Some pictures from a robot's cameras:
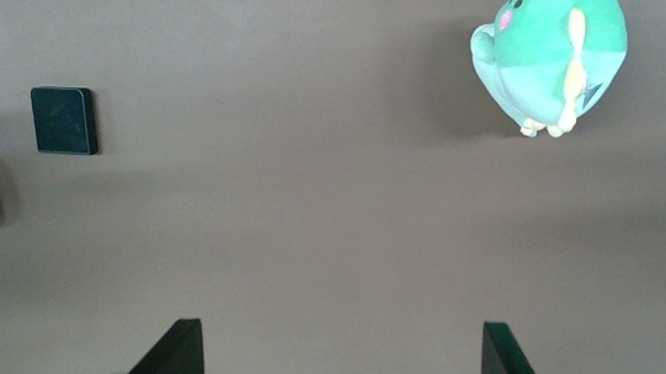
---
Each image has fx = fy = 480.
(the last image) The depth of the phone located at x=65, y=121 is 59.3 cm.
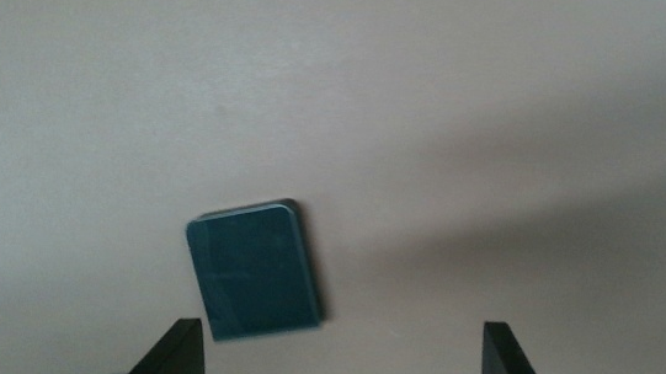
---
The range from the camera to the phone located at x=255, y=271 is 29.8 cm.
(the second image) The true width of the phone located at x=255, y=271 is 7.5 cm.
